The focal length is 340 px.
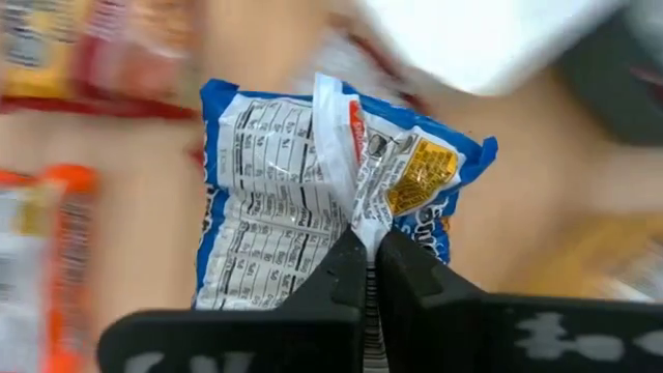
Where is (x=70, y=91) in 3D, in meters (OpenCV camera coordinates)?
(-0.160, -0.059, 0.204)

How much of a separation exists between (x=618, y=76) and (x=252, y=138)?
0.264 m

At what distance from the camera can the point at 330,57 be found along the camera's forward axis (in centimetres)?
25.5

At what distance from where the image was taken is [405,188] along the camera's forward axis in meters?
0.106

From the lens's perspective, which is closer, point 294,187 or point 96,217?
point 294,187

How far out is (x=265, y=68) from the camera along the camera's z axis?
25.3cm

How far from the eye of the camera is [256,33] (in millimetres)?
252

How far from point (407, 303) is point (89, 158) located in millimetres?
272

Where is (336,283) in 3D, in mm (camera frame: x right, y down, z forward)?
(1, 19, 68)

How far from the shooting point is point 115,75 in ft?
0.674

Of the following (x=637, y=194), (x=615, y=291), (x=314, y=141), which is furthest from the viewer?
(x=637, y=194)

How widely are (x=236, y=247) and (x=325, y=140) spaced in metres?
0.049

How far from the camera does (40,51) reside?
202 millimetres

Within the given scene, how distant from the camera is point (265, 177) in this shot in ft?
0.381

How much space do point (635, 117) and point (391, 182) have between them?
258 millimetres

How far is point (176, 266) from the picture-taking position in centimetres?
25.5

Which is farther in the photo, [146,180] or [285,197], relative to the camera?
[146,180]

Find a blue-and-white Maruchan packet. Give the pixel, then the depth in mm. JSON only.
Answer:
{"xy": [312, 197], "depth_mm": 113}
